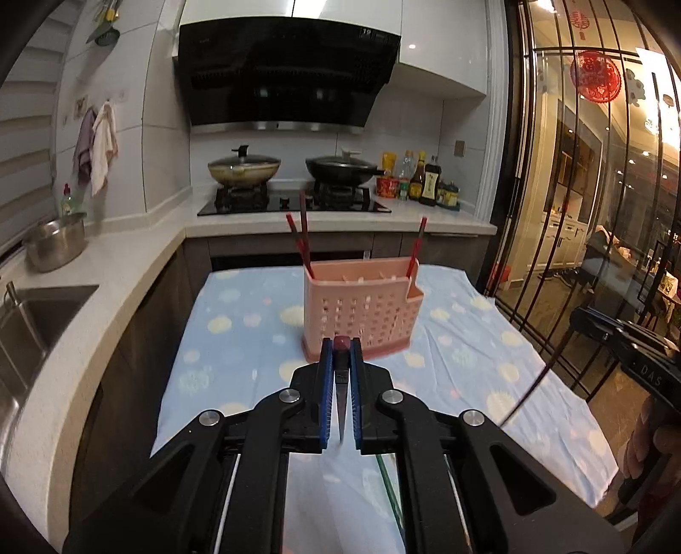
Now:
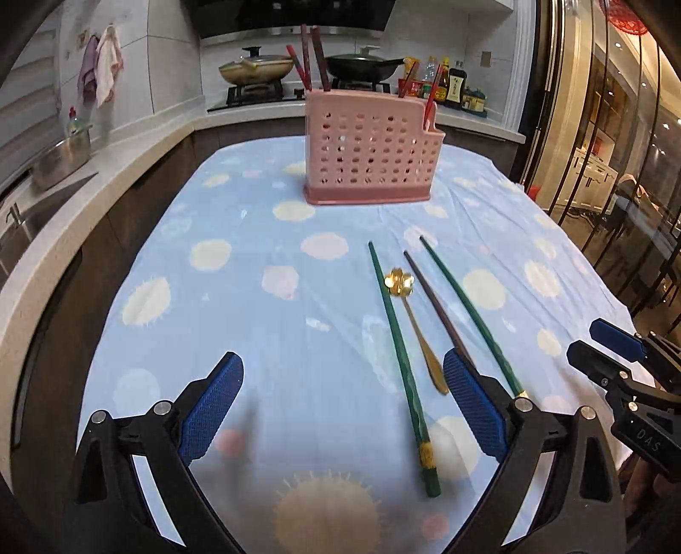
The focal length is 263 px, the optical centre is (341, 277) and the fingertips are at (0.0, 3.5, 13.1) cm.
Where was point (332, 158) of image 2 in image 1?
[329, 332]
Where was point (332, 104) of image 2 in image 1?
[330, 291]
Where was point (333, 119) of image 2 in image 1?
[330, 303]
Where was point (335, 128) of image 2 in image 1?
[332, 310]
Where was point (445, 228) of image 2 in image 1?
[422, 378]
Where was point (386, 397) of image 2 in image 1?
[381, 521]
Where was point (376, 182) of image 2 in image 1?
[365, 344]
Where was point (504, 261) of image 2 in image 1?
[470, 401]
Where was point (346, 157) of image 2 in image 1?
[342, 331]
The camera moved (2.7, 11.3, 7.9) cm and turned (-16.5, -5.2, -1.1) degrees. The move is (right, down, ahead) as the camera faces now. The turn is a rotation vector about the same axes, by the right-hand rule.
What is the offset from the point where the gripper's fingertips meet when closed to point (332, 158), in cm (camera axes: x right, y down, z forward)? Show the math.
Same point in image 1: (329, 332)
Lens distortion: too large to triangulate
Depth by eye ≈ 29.3 cm
Right of the camera ≈ -1.1 cm
Down from the camera ≈ -14.2 cm
From the fingertips = (right, down, depth) - fingertips = (-1.1, -14.2, 29.3) - (0.0, 3.5, 13.1) = (-1.1, -17.7, 16.2) cm
Between the fingers? no
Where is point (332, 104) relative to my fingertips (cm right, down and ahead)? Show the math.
Same point in image 1: (330, 291)
Lens distortion: too large to triangulate
Depth by eye ≈ 24.3 cm
Right of the camera ≈ -0.9 cm
Down from the camera ≈ -18.9 cm
From the fingertips = (right, down, depth) - fingertips = (-0.9, -18.9, 24.3) - (0.0, 3.5, 13.1) = (-0.9, -22.4, 11.2) cm
Between the fingers? no
